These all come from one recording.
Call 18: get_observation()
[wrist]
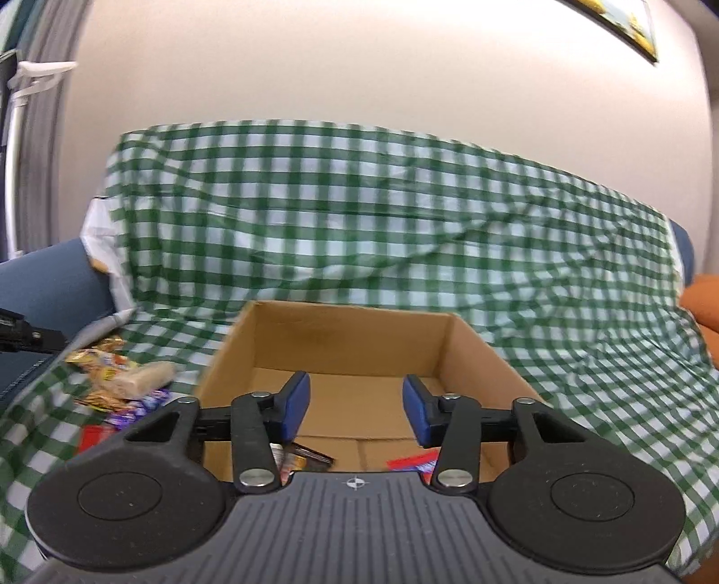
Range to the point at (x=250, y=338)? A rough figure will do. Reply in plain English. In this image, the depth of the point at (x=250, y=338) is roughly 408 millimeters.
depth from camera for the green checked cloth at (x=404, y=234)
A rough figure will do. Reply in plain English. The camera is separated from the green checked cloth at (x=404, y=234) by 681 millimeters.
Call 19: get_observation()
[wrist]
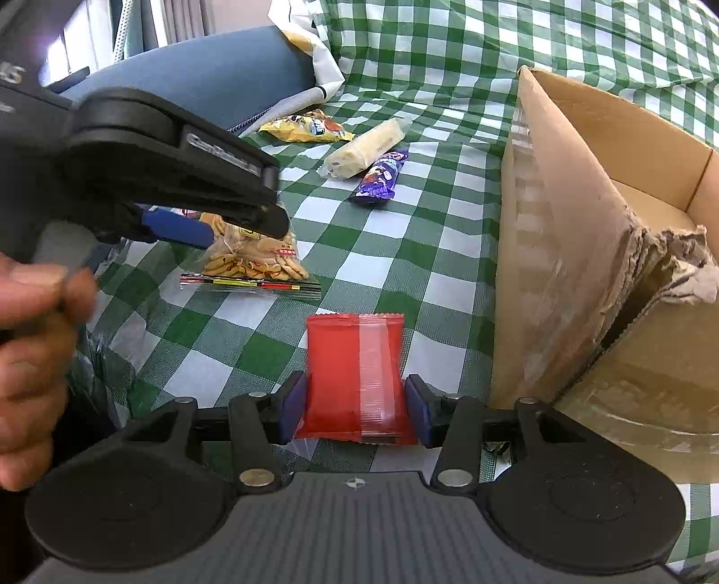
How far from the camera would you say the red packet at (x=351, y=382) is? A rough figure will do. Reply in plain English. Looking through the camera, the red packet at (x=351, y=382) is about 134 millimeters away.
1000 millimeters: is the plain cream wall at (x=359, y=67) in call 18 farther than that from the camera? no
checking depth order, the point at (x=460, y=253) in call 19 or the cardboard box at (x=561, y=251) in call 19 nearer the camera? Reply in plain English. When the point at (x=460, y=253) in call 19 and the cardboard box at (x=561, y=251) in call 19 are compared by distance to the camera, the closer is the cardboard box at (x=561, y=251) in call 19.
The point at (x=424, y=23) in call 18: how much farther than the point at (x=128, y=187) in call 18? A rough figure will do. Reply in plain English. From the viewpoint, the point at (x=424, y=23) in call 18 is farther than the point at (x=128, y=187) in call 18 by approximately 107 millimeters.
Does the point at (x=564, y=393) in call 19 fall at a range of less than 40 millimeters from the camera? no
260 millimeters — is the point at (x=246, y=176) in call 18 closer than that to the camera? no
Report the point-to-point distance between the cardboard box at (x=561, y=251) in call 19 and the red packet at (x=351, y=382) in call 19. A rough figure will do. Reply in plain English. The 3D distance between the cardboard box at (x=561, y=251) in call 19 and the red packet at (x=351, y=382) in call 19 comes to 95 millimeters.
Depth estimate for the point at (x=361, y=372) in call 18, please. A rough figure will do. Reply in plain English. The range from the camera to the point at (x=361, y=372) in call 18 is 470 millimeters.
